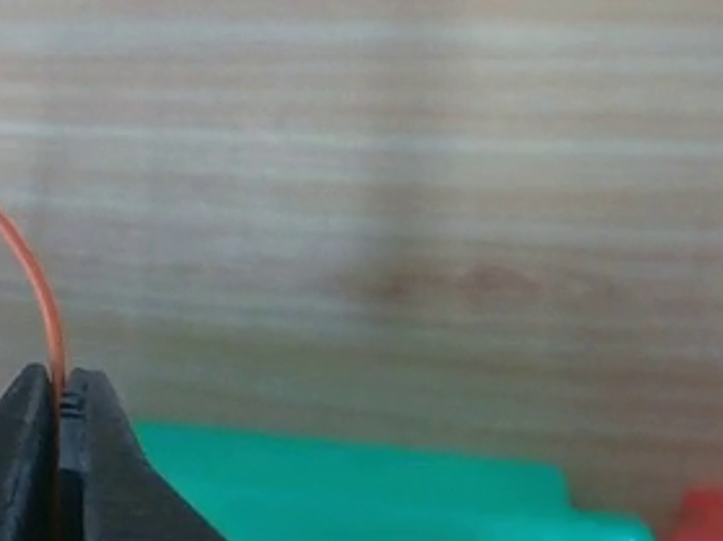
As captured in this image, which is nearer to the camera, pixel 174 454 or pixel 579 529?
pixel 579 529

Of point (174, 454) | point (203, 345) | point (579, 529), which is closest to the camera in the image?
point (579, 529)

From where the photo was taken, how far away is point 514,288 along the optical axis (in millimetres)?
227

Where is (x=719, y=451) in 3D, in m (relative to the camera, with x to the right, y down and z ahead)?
(0.063, 0.033, 0.223)

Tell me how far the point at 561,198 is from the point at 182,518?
146 mm

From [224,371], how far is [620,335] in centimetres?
7.8

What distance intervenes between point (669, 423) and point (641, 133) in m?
0.05

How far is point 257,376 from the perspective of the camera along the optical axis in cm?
23.6

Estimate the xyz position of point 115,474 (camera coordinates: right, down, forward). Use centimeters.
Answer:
(-2.3, 1.9, 10.1)

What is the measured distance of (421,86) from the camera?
0.23 metres

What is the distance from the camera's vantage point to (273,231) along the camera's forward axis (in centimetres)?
23.4

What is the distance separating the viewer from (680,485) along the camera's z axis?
0.738ft

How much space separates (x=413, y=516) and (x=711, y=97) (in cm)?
10.7

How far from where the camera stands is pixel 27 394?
12.7cm

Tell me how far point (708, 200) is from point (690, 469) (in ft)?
0.16

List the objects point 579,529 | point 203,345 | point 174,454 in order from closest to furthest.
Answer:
1. point 579,529
2. point 174,454
3. point 203,345

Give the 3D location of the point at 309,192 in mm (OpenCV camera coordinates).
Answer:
(-12, -16, 232)

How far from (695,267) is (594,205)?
0.068 ft

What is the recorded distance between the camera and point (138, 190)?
23.8 cm

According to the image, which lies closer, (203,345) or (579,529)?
(579,529)

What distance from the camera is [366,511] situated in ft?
0.52

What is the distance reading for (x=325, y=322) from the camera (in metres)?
0.23
